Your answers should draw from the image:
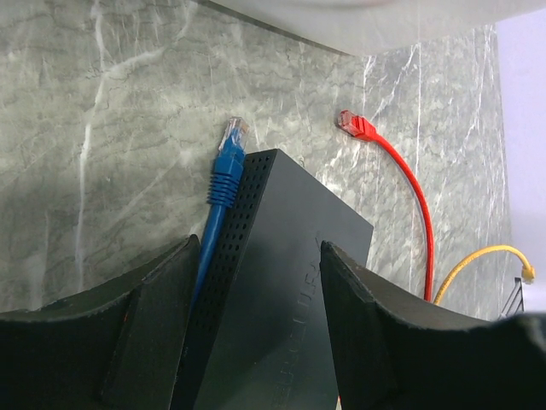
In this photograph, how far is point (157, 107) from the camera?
14.3cm

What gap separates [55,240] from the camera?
0.380 feet

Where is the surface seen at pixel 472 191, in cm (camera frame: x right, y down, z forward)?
(28.1, -2.2, 46.5)

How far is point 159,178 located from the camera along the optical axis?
0.470 feet

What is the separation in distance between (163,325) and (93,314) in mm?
40

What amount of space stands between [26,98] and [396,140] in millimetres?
274

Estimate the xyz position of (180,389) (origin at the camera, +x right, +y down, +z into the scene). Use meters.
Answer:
(-0.036, 0.072, 0.130)

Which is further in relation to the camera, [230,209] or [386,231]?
[386,231]

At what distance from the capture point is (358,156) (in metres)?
0.256

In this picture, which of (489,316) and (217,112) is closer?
(217,112)

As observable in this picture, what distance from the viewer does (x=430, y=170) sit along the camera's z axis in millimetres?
358

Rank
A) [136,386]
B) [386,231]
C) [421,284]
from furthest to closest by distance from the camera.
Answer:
[421,284] → [386,231] → [136,386]

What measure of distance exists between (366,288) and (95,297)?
7.0cm

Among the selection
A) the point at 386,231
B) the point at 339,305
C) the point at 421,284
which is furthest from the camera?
the point at 421,284

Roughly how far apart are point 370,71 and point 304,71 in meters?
0.089

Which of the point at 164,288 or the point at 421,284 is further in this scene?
the point at 421,284

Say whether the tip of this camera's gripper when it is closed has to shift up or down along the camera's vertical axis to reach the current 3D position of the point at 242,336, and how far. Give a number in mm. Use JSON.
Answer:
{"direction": "down", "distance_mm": 37}

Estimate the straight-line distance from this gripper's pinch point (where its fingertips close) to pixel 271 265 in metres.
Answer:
0.011

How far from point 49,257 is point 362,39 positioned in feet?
0.647

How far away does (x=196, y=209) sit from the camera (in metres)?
0.156

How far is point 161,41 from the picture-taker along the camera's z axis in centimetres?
14.5

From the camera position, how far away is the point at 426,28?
0.187m

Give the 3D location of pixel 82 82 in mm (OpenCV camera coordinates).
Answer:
(-70, -46, 123)

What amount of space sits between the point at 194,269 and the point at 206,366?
0.038 metres

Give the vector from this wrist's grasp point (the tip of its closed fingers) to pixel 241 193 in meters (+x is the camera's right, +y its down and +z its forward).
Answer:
(-0.008, -0.024, 0.009)

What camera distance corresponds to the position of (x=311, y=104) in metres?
0.217

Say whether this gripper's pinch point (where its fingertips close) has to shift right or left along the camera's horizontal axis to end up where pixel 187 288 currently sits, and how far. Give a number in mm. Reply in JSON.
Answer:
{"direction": "left", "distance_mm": 27}
